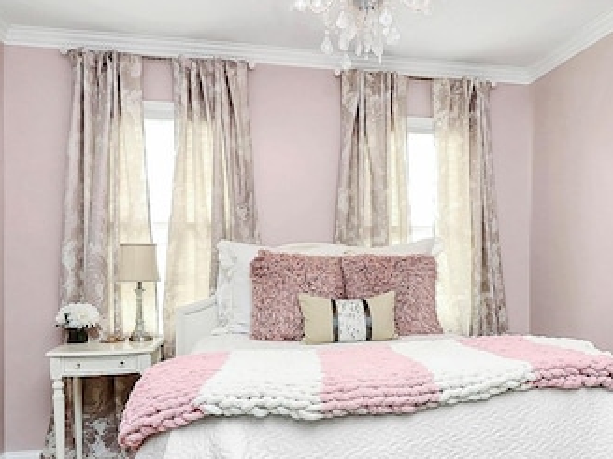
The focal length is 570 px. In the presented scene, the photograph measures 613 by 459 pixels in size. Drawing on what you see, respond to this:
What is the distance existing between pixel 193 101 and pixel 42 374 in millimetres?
1868

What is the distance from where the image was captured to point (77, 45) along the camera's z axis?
363cm

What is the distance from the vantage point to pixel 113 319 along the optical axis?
3.45m

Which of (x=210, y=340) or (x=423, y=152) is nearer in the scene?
(x=210, y=340)

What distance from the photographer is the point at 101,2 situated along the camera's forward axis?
3.24 m

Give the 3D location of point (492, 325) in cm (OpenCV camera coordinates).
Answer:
(127, 66, 371)

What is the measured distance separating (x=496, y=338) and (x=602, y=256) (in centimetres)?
138

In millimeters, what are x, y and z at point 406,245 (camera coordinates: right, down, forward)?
(589, 98, 3261)

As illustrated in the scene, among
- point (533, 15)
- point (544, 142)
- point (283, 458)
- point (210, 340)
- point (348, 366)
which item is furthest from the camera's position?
point (544, 142)

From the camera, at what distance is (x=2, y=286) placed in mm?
3450

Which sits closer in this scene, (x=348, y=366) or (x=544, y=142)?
(x=348, y=366)

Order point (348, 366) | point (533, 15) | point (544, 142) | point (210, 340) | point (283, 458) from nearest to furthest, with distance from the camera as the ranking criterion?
1. point (283, 458)
2. point (348, 366)
3. point (210, 340)
4. point (533, 15)
5. point (544, 142)

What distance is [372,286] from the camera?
2.89 meters

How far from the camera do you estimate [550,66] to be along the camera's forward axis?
3.80 m

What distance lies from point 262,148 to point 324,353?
202cm

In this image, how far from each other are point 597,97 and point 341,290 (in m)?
1.91

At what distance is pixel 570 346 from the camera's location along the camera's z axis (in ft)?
6.24

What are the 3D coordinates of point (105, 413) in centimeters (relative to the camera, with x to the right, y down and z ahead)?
(-118, 110, 340)

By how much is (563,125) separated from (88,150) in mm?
2936

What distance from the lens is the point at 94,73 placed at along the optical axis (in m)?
3.60

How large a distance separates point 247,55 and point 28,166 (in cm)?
148

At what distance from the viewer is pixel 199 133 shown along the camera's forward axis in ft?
11.9

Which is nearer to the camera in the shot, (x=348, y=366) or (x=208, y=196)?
(x=348, y=366)
